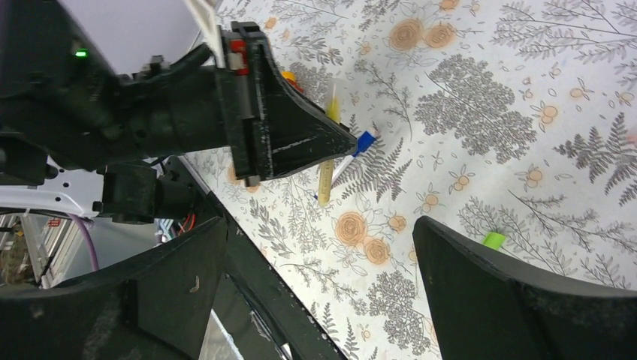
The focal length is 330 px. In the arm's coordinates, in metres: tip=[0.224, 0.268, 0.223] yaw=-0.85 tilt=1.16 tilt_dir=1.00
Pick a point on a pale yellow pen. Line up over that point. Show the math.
Pale yellow pen: pixel (324, 176)
Spot straight below the gripper: (437, 237)
Offset right in the picture: about -0.077 m
Offset up in the picture: about 0.056 m
Picture right, in the arm's axes = (cos(yaw), sin(yaw)) = (cos(-0.85), sin(-0.85)) = (0.660, -0.751)
Picture up, in the arm's axes = (-sin(yaw), cos(yaw)) = (0.751, 0.660)
Move = offset right * picture right + offset up * picture up = -0.077 * (0.660, -0.751) + 0.056 * (0.751, 0.660) = (-0.009, 0.095) m
Goal = tip + move = (0.224, 0.268) + (-0.009, 0.095) = (0.215, 0.363) m
Length of the move = sqrt((-0.009)^2 + 0.095^2) = 0.095 m
Lined up to begin with (within 0.02 m)? 0.095 >= 0.02, so no
